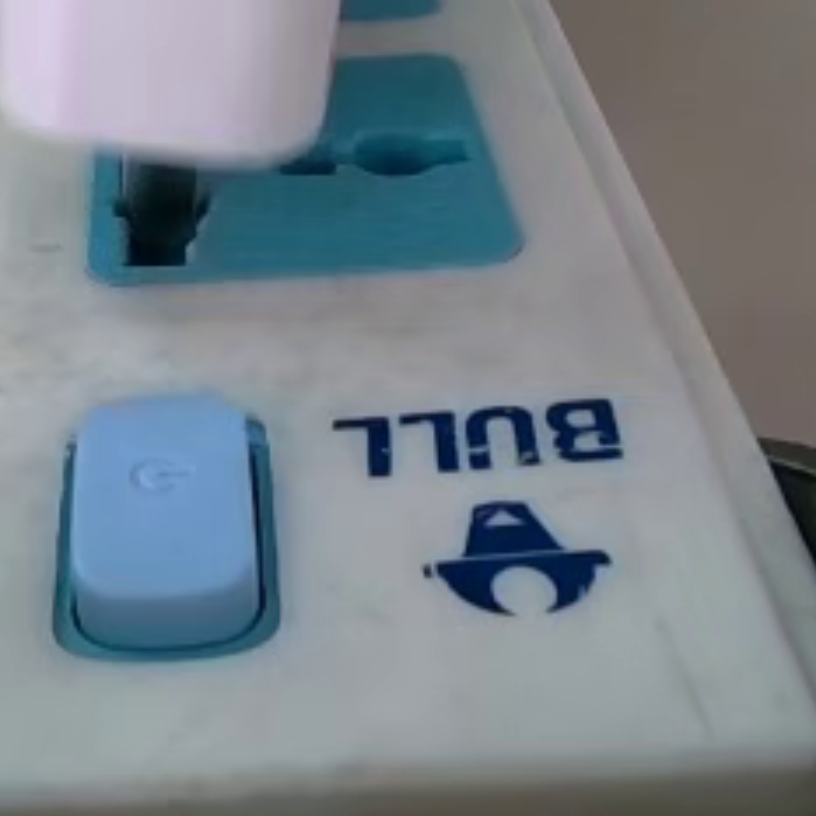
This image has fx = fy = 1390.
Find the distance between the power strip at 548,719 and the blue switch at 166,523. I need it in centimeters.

2.3 cm.

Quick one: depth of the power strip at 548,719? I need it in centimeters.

7.1 cm.

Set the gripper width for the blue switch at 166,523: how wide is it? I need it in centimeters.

1.1 cm.

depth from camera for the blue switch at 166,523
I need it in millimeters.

77 mm.

